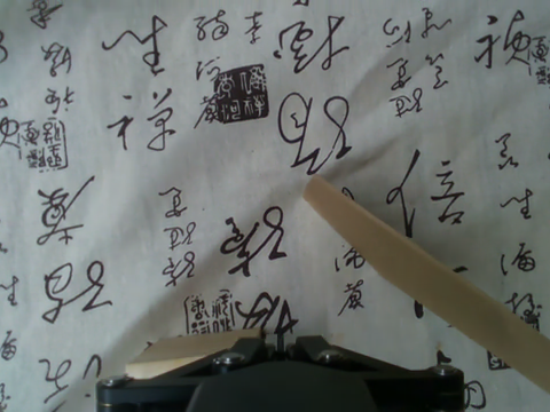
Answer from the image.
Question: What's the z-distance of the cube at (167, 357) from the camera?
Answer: ~25.9 centimeters

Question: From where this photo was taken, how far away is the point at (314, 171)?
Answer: ~29.7 centimeters

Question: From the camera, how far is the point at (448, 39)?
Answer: ~29.6 centimeters

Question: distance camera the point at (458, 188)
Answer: ~29.4 centimeters

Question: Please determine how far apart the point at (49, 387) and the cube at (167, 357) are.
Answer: ~8.6 centimeters

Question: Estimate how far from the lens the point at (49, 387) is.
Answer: ~29.5 centimeters

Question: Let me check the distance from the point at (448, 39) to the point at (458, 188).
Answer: ~8.6 centimeters

